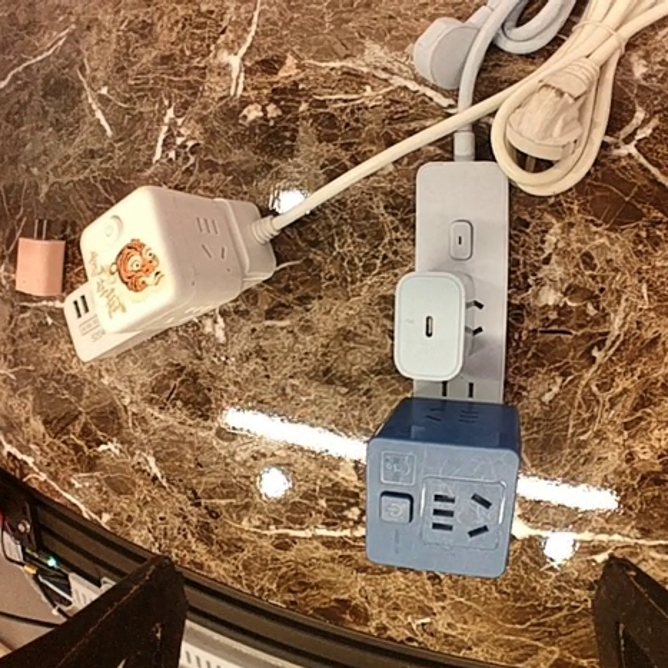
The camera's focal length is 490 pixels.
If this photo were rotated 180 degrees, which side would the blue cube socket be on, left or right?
left

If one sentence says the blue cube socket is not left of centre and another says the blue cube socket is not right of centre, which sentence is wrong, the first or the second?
the second

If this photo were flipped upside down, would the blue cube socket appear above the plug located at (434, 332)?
yes

